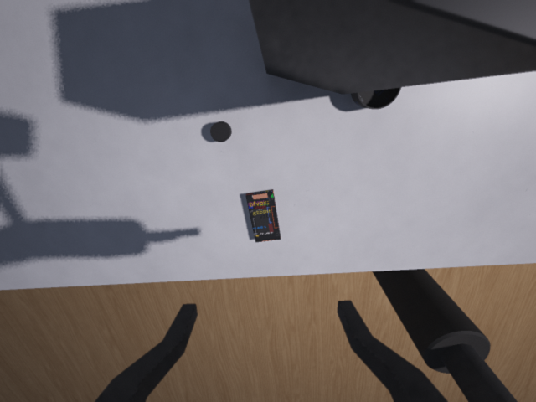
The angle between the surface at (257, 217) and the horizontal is 0°.
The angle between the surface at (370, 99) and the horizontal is 0°.
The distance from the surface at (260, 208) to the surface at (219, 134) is 89 mm.
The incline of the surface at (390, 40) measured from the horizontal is 90°.
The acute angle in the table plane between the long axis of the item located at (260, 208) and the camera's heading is 12°.
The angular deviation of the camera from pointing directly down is 23°.
